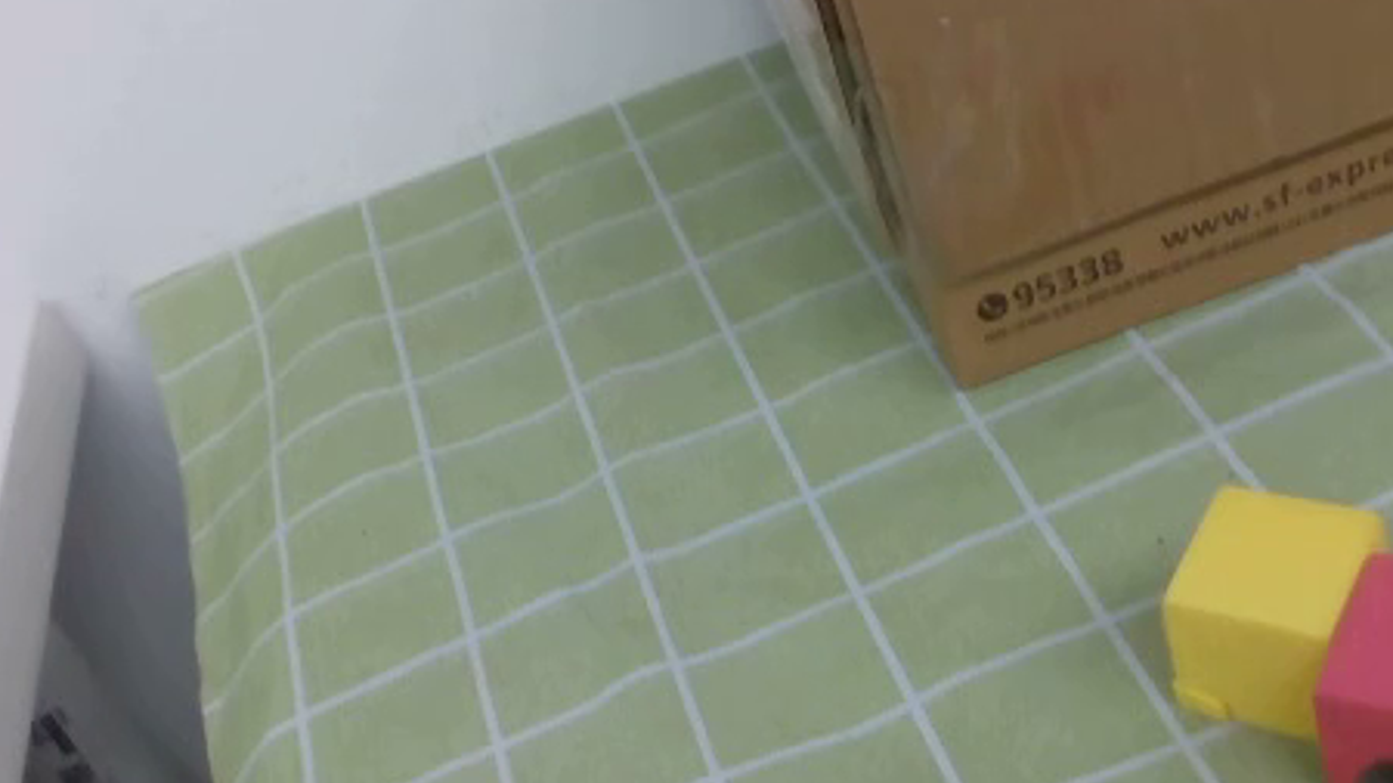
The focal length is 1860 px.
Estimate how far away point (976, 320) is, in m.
0.493
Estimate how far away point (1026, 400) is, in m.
0.501
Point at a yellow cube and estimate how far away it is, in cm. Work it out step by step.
Location: (1258, 598)
Endpoints: (1221, 717), (1302, 499)
Apparent size = √((1302 − 1221)² + (717 − 499)²) = 233 px
Actual size ≈ 5.0 cm
Distance = focal length × actual size ÷ apparent size = 1860 × 5.0 ÷ 233 = 39.9 cm
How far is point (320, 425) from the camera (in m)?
0.590
